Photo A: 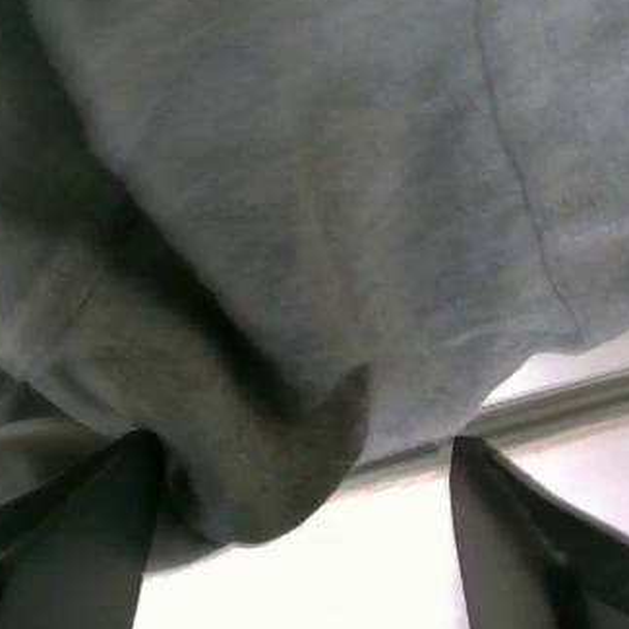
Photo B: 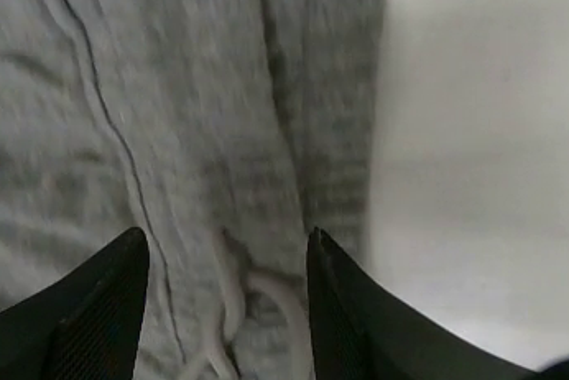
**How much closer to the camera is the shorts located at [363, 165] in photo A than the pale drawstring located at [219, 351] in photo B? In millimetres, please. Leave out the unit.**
57

